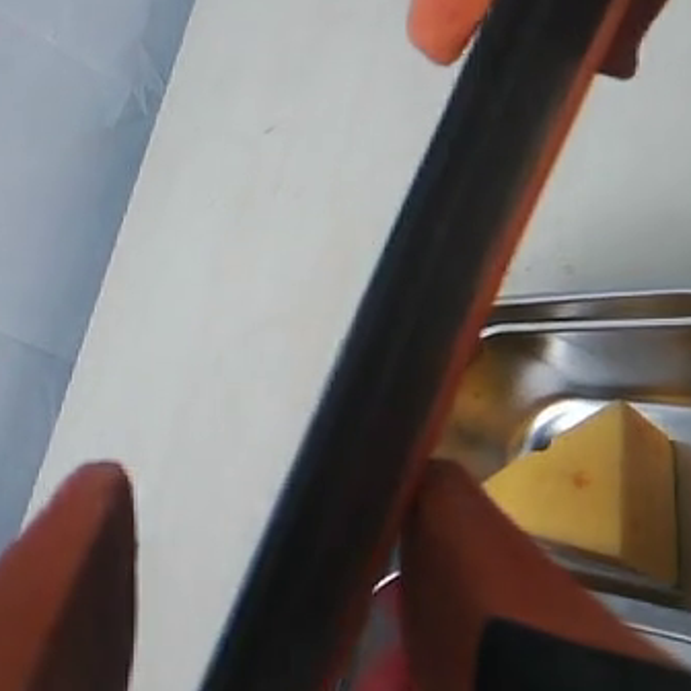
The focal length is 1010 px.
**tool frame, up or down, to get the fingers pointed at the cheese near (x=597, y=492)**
Move down.

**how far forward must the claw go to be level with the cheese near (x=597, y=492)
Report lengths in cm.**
Approximately 16.4 centimeters.

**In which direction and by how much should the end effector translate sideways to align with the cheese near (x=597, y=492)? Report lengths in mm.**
Roughly 102 millimeters right.

